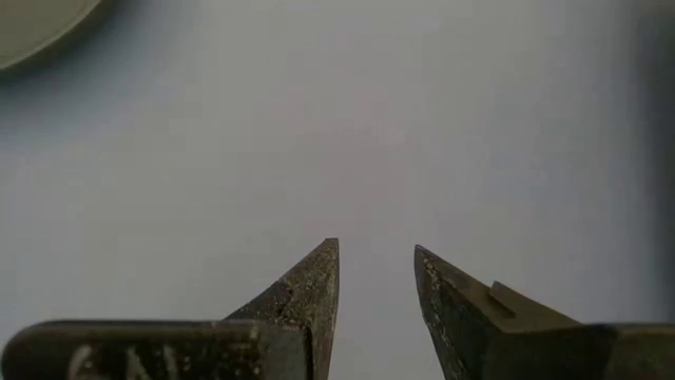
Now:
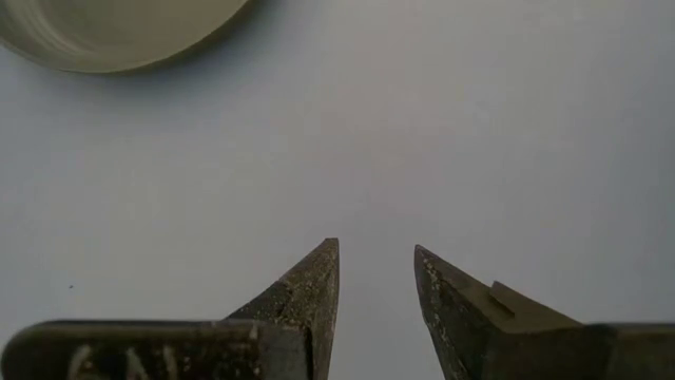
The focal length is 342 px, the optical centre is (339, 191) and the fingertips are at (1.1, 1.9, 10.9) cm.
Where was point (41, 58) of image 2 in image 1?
out of view
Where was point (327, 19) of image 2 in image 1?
[197, 21]
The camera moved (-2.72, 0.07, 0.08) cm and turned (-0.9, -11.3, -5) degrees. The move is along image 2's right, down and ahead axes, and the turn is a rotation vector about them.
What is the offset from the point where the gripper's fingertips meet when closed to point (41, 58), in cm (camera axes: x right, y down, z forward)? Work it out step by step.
Same point in image 1: out of view, so can't triangulate
Depth by eye ≈ 19.7 cm
Right of the camera ≈ -17.4 cm
Down from the camera ≈ -7.8 cm
From the fingertips = (right, down, depth) - fingertips = (-17.4, -7.8, 19.7) - (1.1, 1.9, 10.9) = (-18.5, -9.7, 8.8) cm
Would closing now pinch that exact spot? no
